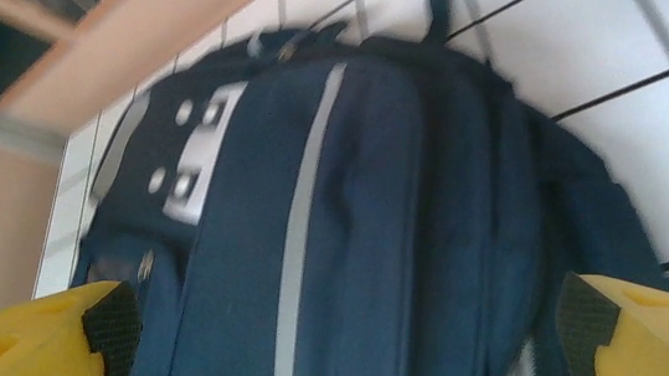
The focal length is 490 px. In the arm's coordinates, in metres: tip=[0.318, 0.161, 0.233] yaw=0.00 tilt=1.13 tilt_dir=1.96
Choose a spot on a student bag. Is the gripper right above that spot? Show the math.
Student bag: pixel (411, 219)
Where the gripper would land: (631, 364)
Gap right in the picture ≈ -0.055 m
Gap up in the picture ≈ 0.060 m
Picture right, in the arm's axes = (cos(yaw), sin(yaw)) = (cos(0.00), sin(0.00)) = (1.000, 0.000)
Picture up, in the arm's axes = (-sin(yaw), cos(yaw)) = (0.000, 1.000)
Move = gap right × picture right + gap up × picture up = -0.055 × (1.000, 0.000) + 0.060 × (0.000, 1.000) = (-0.055, 0.060) m
Target = tip + move = (0.318, 0.161) + (-0.055, 0.060) = (0.263, 0.221) m
Length of the move = √((-0.055)² + 0.060²) = 0.081 m
Lined up (within 0.02 m)? 0.081 ≥ 0.02, so no
